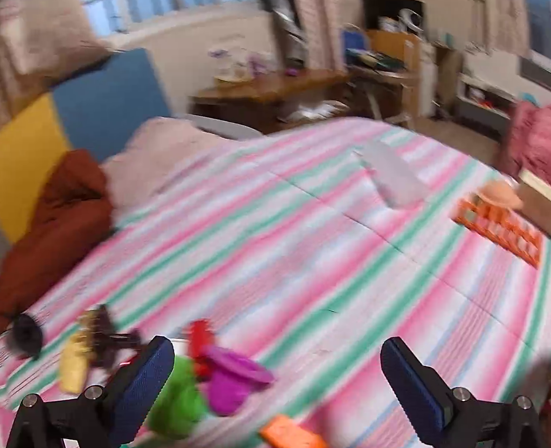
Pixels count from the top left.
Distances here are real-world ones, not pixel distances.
Q: Distance, the spot at (389, 193) to the spot at (128, 274)?
A: Around 32.9 centimeters
Q: Which is nearer to the camera, would you say: the spot at (389, 193) or the spot at (444, 118)?
A: The spot at (389, 193)
Q: Find the distance between the spot at (165, 324) and the spot at (282, 184).
A: Around 22.6 centimeters
Q: Along the viewing direction, how far away is the spot at (219, 164)?
A: Around 42.0 centimeters
Q: distance camera the spot at (165, 324)
A: Around 20.9 centimeters
Q: How far from the camera would you say the spot at (128, 274) is?
A: Around 26.6 centimeters
Q: The spot at (219, 164) from the spot at (444, 118), distance?
A: Around 214.5 centimeters
Q: How far into the scene is the spot at (131, 161), counting from the camera?
A: Around 54.7 centimeters
